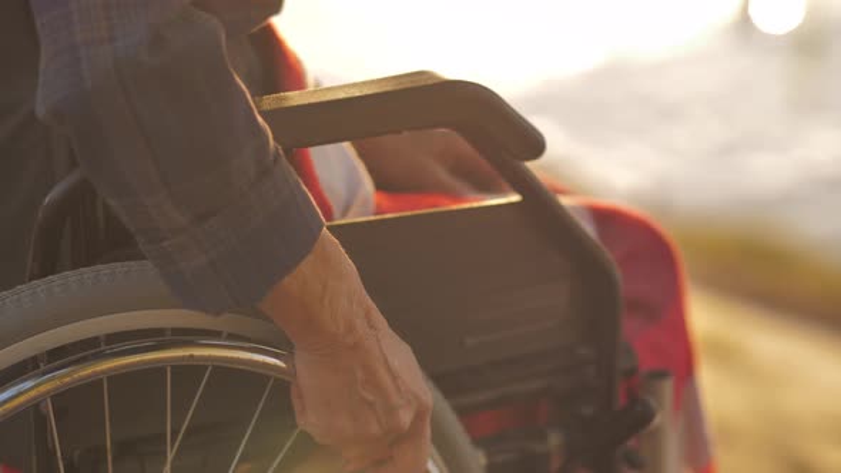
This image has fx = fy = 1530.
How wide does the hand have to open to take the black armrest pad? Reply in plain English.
It's about 0.05 meters across.
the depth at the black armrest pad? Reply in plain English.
It's 1.36 meters away.
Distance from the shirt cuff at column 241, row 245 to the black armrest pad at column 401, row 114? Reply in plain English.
Looks like 0.23 meters.
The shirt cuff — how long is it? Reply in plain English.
Maybe 0.13 meters.
